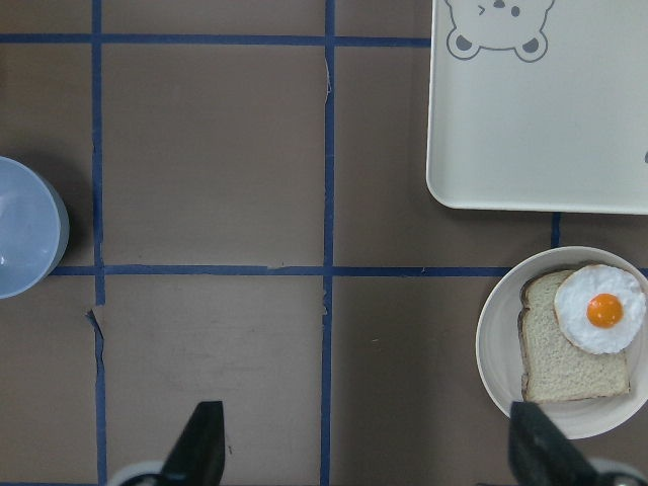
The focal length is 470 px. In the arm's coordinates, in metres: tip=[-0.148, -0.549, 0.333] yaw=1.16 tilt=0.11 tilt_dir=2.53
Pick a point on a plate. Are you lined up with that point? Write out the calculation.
Plate: pixel (581, 419)
Where the gripper would land: (335, 297)
Gap right in the picture: about 0.254 m
Gap up in the picture: about -0.133 m
Picture right, in the arm's axes = (cos(yaw), sin(yaw)) = (cos(1.16), sin(1.16)) = (0.399, 0.917)
Picture up, in the arm's axes = (-sin(yaw), cos(yaw)) = (-0.917, 0.399)
Move = gap right * picture right + gap up * picture up = 0.254 * (0.399, 0.917) + (-0.133) * (-0.917, 0.399) = (0.223, 0.180) m
Target = tip + move = (-0.148, -0.549) + (0.223, 0.180) = (0.075, -0.369) m
Distance to move = sqrt(0.223^2 + 0.180^2) = 0.287 m
Lined up (within 0.02 m)? 0.287 >= 0.02, so no
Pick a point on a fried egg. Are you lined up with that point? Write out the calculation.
Fried egg: pixel (599, 303)
Where the gripper would land: (335, 297)
Gap right in the picture: about 0.265 m
Gap up in the picture: about -0.009 m
Picture right, in the arm's axes = (cos(yaw), sin(yaw)) = (cos(1.16), sin(1.16)) = (0.399, 0.917)
Picture up, in the arm's axes = (-sin(yaw), cos(yaw)) = (-0.917, 0.399)
Move = gap right * picture right + gap up * picture up = 0.265 * (0.399, 0.917) + (-0.009) * (-0.917, 0.399) = (0.114, 0.239) m
Target = tip + move = (-0.148, -0.549) + (0.114, 0.239) = (-0.034, -0.310) m
Distance to move = sqrt(0.114^2 + 0.239^2) = 0.265 m
Lined up (within 0.02 m)? 0.265 >= 0.02, so no
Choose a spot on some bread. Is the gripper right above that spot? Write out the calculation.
Bread: pixel (561, 374)
Where the gripper would land: (335, 297)
Gap right in the picture: about 0.230 m
Gap up in the picture: about -0.083 m
Picture right, in the arm's axes = (cos(yaw), sin(yaw)) = (cos(1.16), sin(1.16)) = (0.399, 0.917)
Picture up, in the arm's axes = (-sin(yaw), cos(yaw)) = (-0.917, 0.399)
Move = gap right * picture right + gap up * picture up = 0.230 * (0.399, 0.917) + (-0.083) * (-0.917, 0.399) = (0.168, 0.178) m
Target = tip + move = (-0.148, -0.549) + (0.168, 0.178) = (0.020, -0.371) m
Distance to move = sqrt(0.168^2 + 0.178^2) = 0.245 m
Lined up (within 0.02 m)? 0.245 >= 0.02, so no
